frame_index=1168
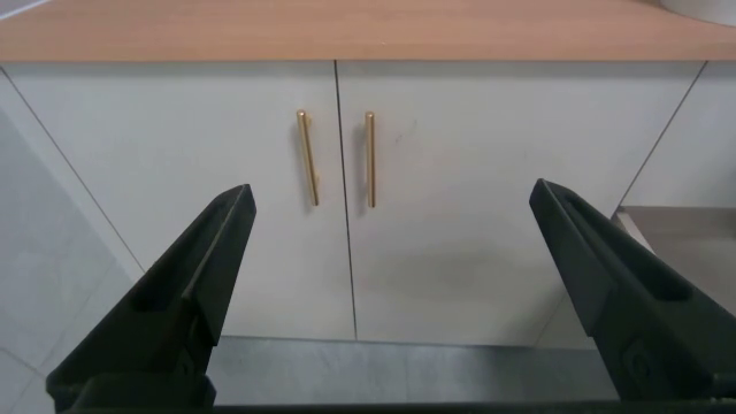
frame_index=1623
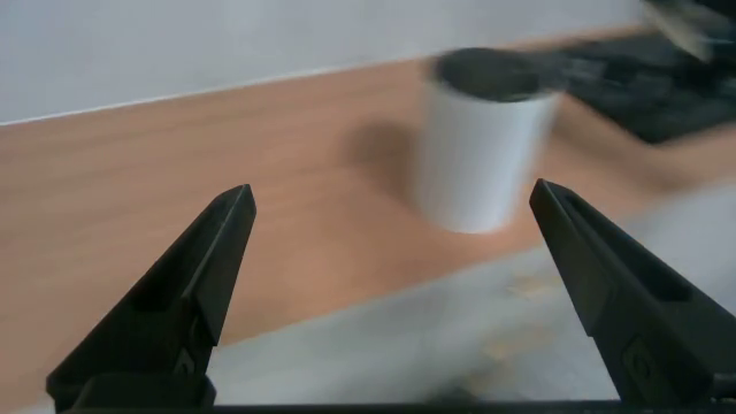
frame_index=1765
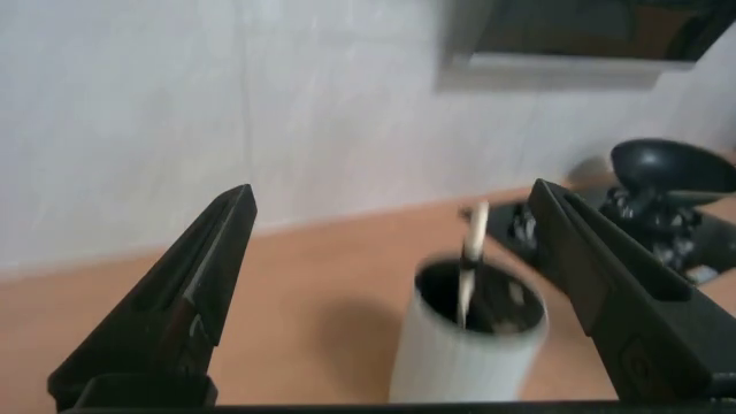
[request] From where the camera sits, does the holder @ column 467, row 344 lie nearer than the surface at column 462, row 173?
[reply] Yes
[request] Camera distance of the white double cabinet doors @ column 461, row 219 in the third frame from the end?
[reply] About 56.6 cm
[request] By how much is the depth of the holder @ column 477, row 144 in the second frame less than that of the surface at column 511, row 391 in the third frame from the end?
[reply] 52.3 cm
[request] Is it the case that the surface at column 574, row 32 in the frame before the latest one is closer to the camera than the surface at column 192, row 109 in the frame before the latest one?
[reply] No
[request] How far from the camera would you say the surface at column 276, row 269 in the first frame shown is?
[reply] About 68.0 cm
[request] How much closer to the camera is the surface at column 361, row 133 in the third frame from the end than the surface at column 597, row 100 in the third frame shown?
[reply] 67.0 cm
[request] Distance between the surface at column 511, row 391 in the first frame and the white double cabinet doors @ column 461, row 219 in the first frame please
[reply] About 58.1 cm
